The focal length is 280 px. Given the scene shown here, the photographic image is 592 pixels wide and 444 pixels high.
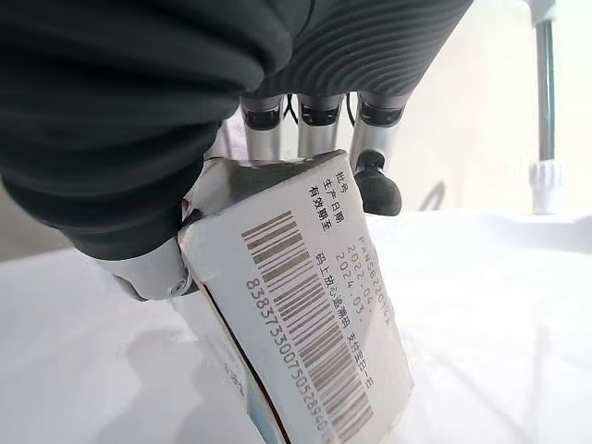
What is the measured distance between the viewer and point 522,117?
52.6 centimetres

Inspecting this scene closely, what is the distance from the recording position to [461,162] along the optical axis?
22.26 inches

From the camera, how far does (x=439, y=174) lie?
0.578 meters

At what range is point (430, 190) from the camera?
587 mm

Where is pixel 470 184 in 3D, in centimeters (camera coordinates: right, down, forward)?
(35.5, -7.7, 56.7)

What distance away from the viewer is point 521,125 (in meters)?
0.528

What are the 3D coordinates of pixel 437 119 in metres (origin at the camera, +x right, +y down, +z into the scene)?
(0.289, -0.204, 0.564)

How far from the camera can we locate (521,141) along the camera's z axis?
0.533 m

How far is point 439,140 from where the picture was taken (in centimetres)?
56.8

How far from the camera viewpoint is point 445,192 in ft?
1.906

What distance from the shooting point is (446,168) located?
1.881ft

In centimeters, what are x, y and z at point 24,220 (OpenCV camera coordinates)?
(-41.2, -0.5, 44.3)

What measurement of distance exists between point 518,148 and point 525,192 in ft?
0.282
